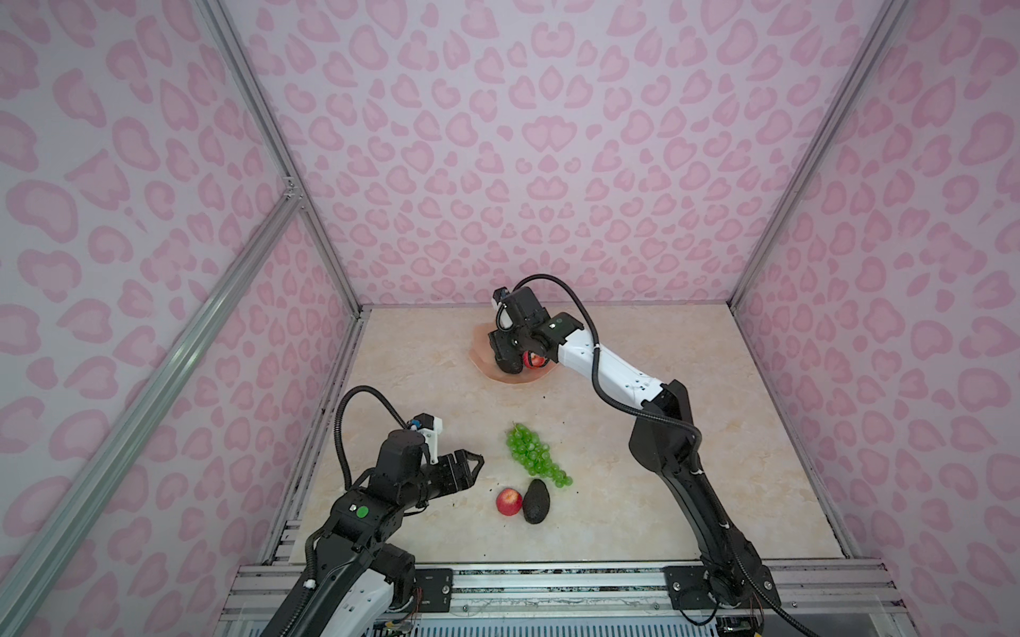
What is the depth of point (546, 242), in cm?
110.3
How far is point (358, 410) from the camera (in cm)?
101.1
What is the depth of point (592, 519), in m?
0.834
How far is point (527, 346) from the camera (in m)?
0.782
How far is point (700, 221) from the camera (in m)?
1.052
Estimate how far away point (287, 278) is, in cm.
94.7
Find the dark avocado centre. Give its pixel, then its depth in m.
(535, 506), 0.800 m
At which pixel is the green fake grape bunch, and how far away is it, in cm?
(523, 443), 90.7 cm
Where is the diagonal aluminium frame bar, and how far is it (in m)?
(288, 200), 0.908 m
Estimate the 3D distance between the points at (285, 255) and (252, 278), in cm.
18.8
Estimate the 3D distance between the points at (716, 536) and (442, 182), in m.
0.929
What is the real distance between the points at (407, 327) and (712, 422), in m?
0.875
